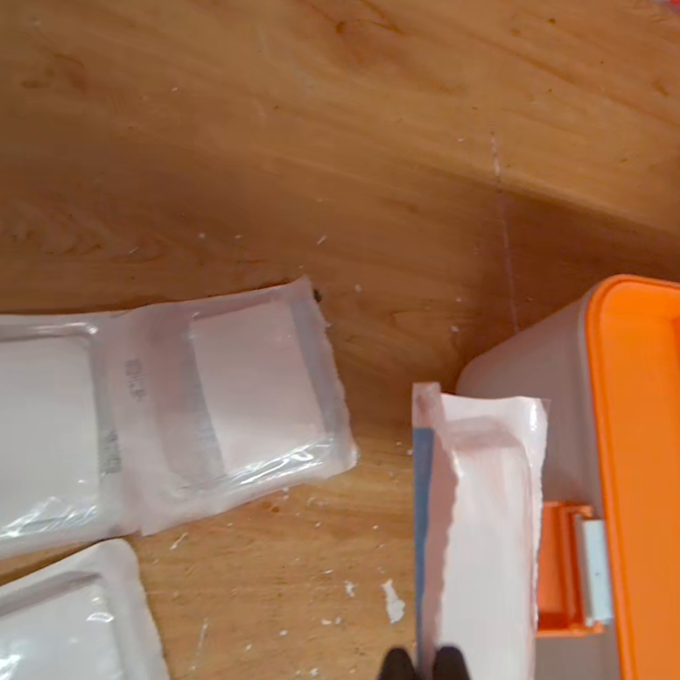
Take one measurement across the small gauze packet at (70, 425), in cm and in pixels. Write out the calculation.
Actual size: about 9.5 cm
Opposite edges: (50, 316), (92, 539)
Apparent size = sqrt((92 - 50)^2 + (539 - 316)^2) = 227 px
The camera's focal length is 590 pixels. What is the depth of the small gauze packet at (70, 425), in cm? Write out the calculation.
Depth = focal length * actual size / apparent size = 590 * 9.5 / 227 = 24.7 cm
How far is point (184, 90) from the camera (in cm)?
32.2
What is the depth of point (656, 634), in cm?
24.2
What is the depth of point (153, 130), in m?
0.310
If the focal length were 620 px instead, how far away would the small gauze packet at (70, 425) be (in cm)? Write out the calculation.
Depth = focal length * actual size / apparent size = 620 * 9.5 / 227 = 25.9 cm
